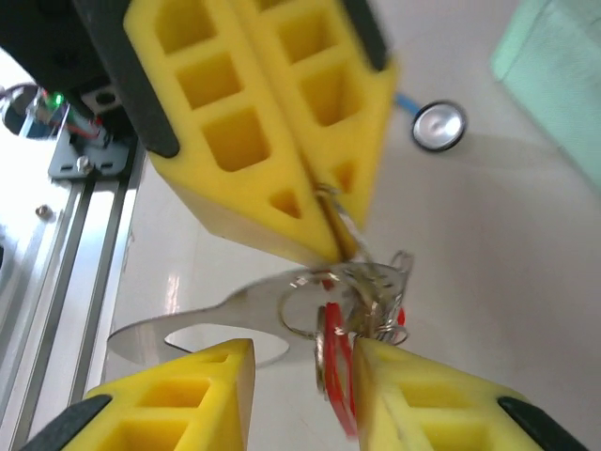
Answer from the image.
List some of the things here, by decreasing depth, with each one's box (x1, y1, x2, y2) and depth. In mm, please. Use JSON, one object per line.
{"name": "stethoscope", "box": [394, 93, 468, 153], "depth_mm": 321}
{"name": "mint green box", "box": [492, 0, 601, 188], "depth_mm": 304}

